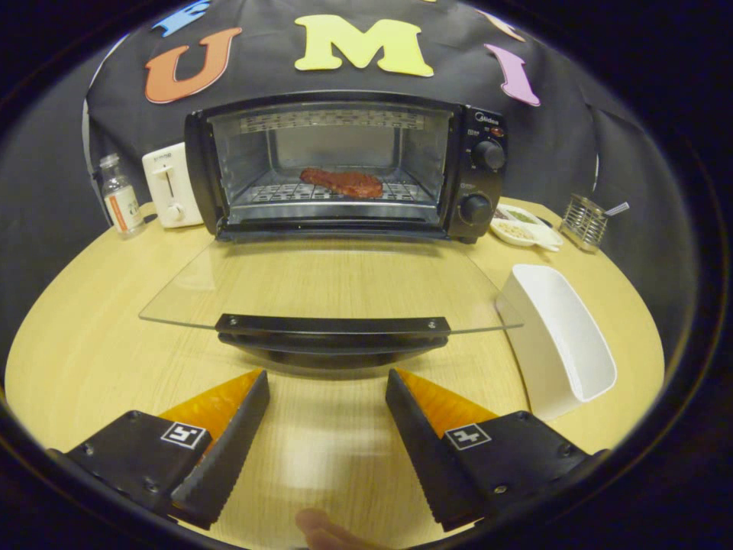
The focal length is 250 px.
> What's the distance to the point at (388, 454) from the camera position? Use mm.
102
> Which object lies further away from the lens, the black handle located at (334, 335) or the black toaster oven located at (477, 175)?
black toaster oven
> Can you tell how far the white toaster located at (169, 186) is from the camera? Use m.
0.248
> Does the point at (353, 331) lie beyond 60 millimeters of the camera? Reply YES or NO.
YES.
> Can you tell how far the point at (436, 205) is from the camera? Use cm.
26.3
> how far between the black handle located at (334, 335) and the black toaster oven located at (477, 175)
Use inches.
9.2
